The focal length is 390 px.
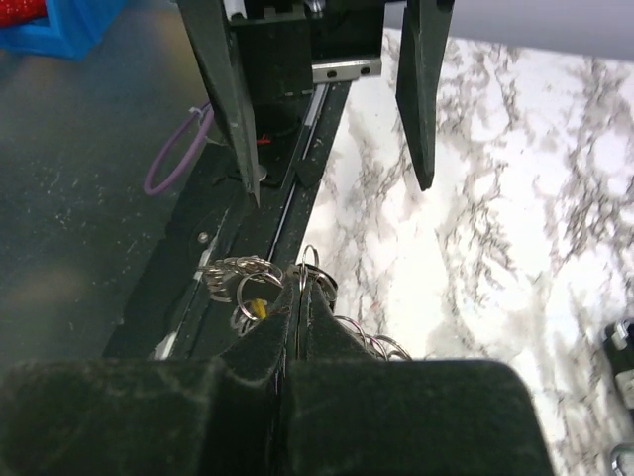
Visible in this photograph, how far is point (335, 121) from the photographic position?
1.726 ft

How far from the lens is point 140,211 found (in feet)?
1.49

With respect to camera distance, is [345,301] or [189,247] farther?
[189,247]

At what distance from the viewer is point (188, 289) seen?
0.41 meters

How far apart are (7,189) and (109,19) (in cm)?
33.6

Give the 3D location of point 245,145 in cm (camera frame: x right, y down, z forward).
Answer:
(-3.4, -4.3, 17.8)

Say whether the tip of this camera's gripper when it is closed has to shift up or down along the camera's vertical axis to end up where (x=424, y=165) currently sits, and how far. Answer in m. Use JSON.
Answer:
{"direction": "up", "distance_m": 0.055}

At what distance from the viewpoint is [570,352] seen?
1.216ft

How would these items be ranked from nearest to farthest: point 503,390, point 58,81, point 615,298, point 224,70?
point 503,390 < point 224,70 < point 615,298 < point 58,81

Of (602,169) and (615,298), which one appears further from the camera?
(602,169)

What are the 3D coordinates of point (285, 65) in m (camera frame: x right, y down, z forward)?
(-0.018, -0.094, 0.210)

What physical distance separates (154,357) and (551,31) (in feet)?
2.35

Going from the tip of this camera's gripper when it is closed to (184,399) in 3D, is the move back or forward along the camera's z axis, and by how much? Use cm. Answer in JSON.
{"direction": "back", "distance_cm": 11.7}

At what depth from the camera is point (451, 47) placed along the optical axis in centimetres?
60.1

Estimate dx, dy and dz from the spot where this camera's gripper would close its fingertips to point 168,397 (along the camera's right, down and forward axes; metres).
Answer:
(-0.007, -0.007, -0.117)

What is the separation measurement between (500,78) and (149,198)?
1.684ft

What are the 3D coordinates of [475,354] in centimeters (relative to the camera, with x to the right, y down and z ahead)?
(15.0, 11.0, 37.1)

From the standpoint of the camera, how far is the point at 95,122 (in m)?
0.52

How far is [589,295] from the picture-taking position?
15.71 inches

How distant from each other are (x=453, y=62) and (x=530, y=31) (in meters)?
0.15

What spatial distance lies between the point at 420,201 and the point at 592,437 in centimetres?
27.7

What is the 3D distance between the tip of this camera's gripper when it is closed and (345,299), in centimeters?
25.5

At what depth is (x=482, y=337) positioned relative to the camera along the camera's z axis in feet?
1.24

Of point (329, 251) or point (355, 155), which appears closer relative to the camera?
point (329, 251)

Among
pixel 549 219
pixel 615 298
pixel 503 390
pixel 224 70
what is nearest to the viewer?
pixel 503 390

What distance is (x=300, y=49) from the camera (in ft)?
0.67
